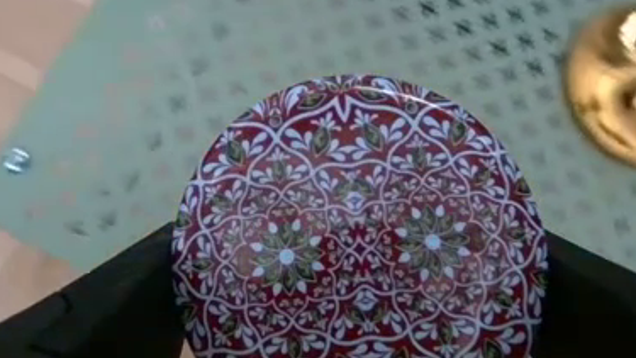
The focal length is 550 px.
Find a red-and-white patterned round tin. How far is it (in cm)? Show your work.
Pixel: (362, 253)
Opposite edges: (175, 267), (545, 267)
Span in pixels = 545 - 175 = 370 px
Real span: about 5.9 cm
Depth = focal length * real span / span in pixels = 550 * 5.9 / 370 = 8.8 cm
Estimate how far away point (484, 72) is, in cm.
21.2
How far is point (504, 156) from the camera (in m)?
0.089
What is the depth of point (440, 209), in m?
0.085
